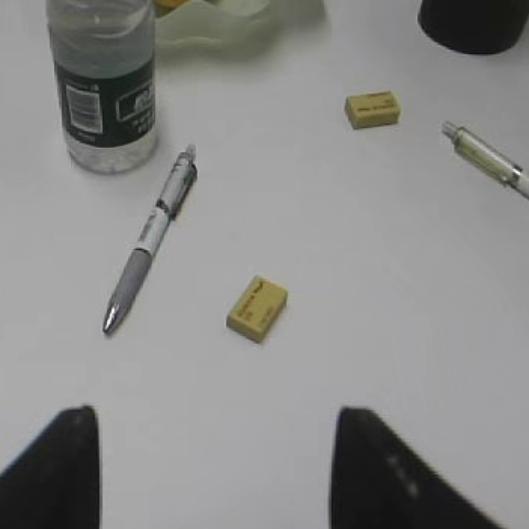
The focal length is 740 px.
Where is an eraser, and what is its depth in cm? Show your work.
Position in the image: (258, 308)
Endpoints: (241, 335), (273, 282)
Size in the image = √((273 - 241)² + (335 - 282)²) = 62 px
Actual size ≈ 3.5 cm
Distance = focal length × actual size / size in the image = 740 × 3.5 / 62 = 41.8 cm
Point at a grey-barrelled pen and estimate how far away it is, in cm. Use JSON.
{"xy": [148, 240], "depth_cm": 43.0}
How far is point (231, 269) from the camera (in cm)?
43.0
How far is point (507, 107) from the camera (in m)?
0.522
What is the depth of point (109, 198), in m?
0.461
